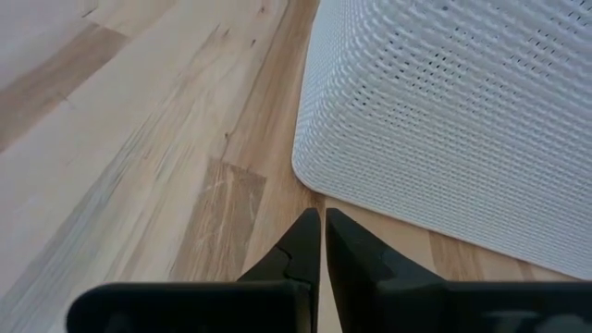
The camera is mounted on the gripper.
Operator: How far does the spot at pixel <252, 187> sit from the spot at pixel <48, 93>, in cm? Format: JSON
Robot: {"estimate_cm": 13.1}
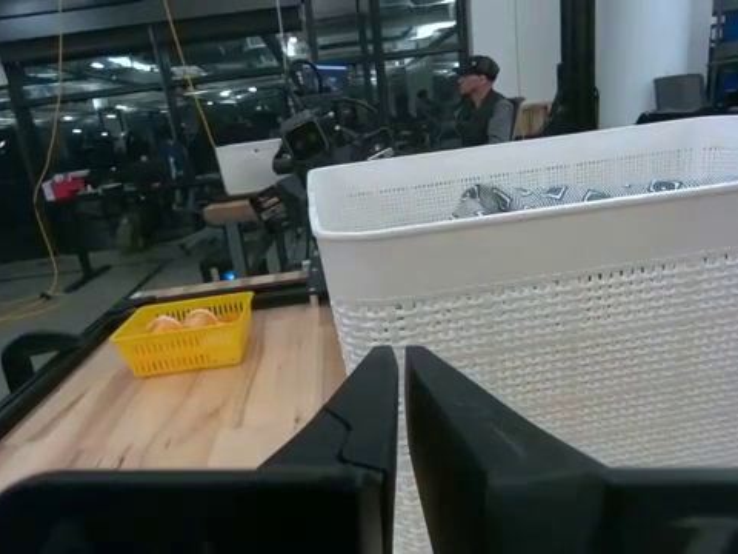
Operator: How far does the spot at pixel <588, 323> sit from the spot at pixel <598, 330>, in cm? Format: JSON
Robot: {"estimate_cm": 0.5}
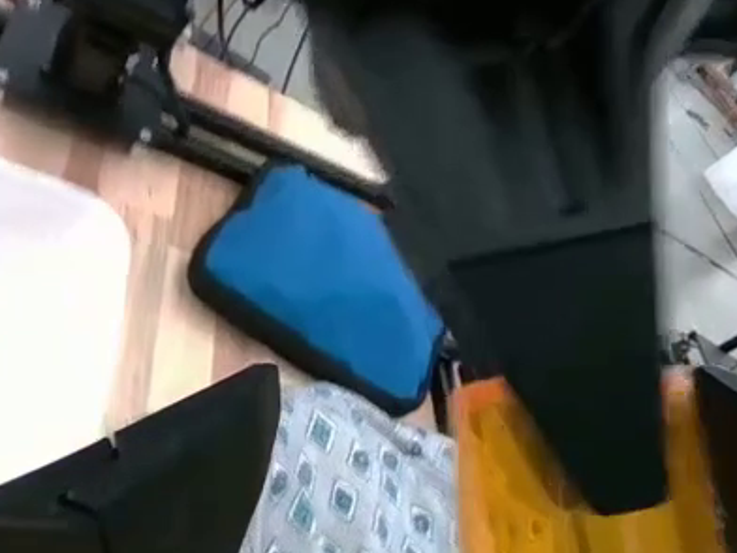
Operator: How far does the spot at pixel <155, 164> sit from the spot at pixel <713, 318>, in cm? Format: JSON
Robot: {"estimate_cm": 405.9}
